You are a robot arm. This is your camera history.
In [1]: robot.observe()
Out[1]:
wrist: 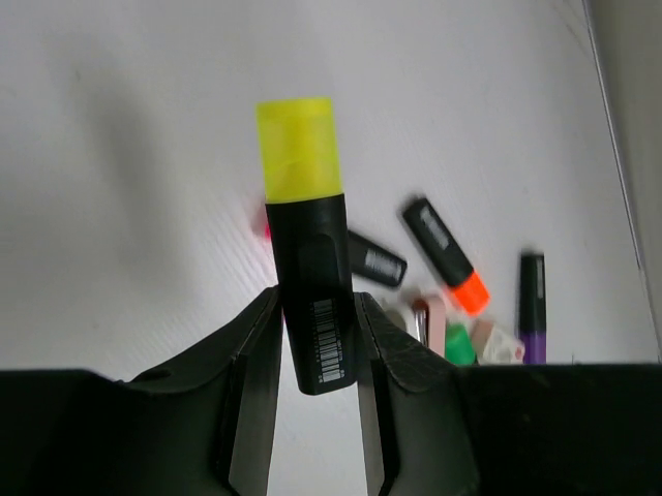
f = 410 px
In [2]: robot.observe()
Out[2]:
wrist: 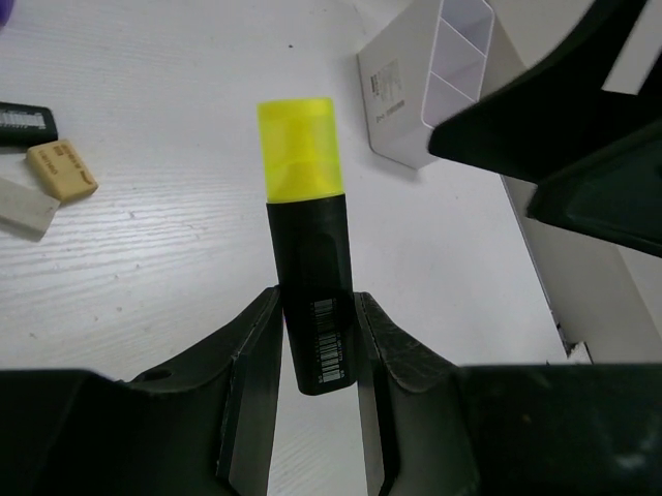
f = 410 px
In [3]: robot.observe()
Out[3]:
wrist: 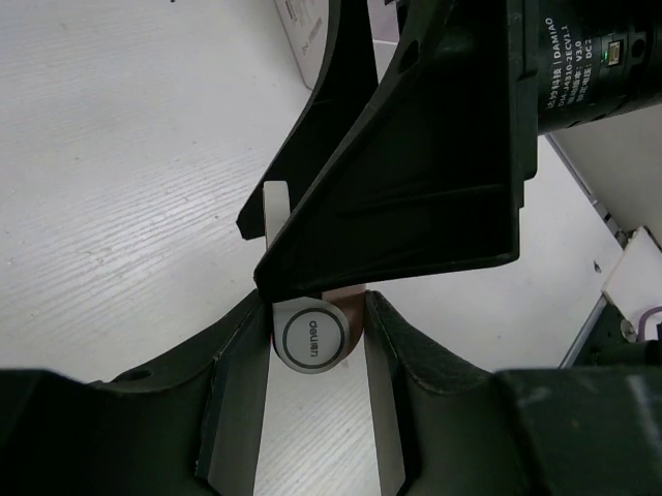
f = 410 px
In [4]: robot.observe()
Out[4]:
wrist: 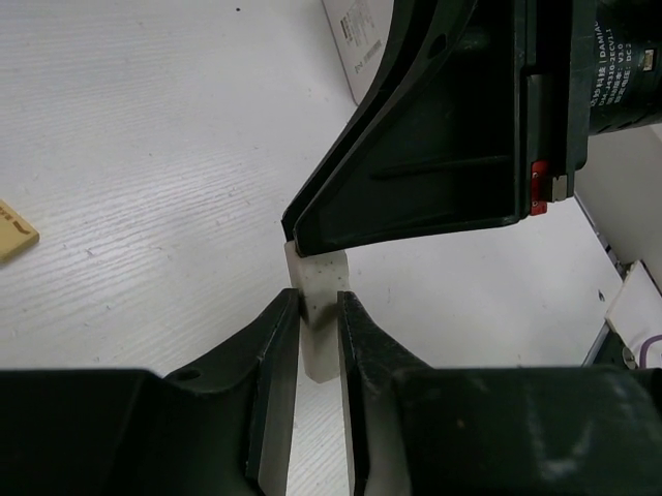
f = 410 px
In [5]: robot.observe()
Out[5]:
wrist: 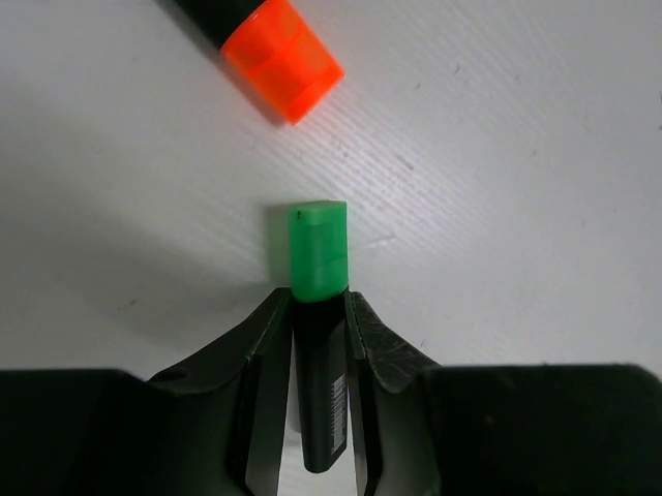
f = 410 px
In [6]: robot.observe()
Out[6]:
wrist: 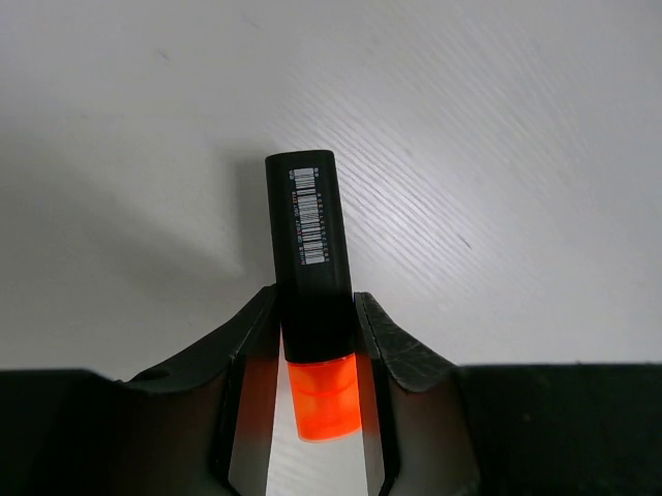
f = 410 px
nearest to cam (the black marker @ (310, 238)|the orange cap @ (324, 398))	The orange cap
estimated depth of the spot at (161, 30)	14.4 cm
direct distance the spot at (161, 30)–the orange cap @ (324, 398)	15.2 cm
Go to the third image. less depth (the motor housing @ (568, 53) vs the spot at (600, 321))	The motor housing @ (568, 53)
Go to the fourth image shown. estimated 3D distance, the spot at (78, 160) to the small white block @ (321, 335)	20.4 cm
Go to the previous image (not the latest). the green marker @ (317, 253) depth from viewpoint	13.6 cm
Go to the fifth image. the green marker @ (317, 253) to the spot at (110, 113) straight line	7.9 cm
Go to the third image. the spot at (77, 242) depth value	25.3 cm
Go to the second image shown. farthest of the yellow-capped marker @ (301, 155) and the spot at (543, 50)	The spot at (543, 50)
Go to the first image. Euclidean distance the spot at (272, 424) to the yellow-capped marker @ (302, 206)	6.6 cm
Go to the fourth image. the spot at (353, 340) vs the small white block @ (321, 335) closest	The spot at (353, 340)
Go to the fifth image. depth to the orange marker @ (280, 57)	12.5 cm
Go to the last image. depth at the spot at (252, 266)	16.7 cm
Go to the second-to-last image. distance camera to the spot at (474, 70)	16.6 cm
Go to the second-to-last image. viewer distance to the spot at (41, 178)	12.3 cm
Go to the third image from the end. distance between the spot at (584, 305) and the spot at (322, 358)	50.3 cm
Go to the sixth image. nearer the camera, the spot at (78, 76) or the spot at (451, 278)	The spot at (78, 76)
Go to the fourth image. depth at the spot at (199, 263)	26.9 cm
